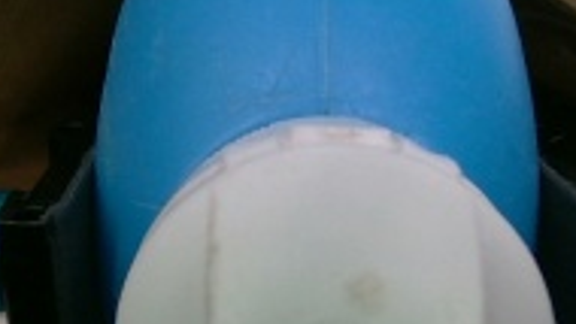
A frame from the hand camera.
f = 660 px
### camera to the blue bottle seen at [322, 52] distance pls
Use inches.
Its depth is about 2.8 inches.

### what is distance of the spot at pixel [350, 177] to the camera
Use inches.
Close to 2.3 inches.

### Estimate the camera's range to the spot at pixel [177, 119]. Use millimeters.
The spot at pixel [177, 119] sits about 75 millimeters away.

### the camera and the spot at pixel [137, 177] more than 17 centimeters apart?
no

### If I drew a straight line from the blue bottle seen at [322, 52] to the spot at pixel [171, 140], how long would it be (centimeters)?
Around 2.0 centimeters.

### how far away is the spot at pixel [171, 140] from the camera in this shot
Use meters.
Somewhere near 0.075 meters.

